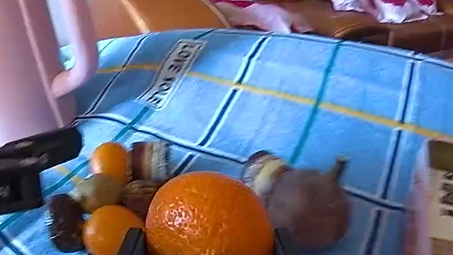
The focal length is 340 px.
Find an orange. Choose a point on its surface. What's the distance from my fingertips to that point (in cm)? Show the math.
Where the fingertips would meet: pixel (207, 242), depth ≈ 12.9 cm
Orange: pixel (210, 236), depth ≈ 10.1 cm
Ahead = object depth - fingertip depth = 10.1 - 12.9 = -2.8 cm
Right of the fingertips ≈ 0.1 cm
Down from the fingertips ≈ -1.0 cm
Straight-line distance = √(ahead² + right² + down²) = √((-2.8)² + 0.1² + (-1.0)²) = 3.0 cm
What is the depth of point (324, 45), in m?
0.318
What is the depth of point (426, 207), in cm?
15.0
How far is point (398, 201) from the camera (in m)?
0.220
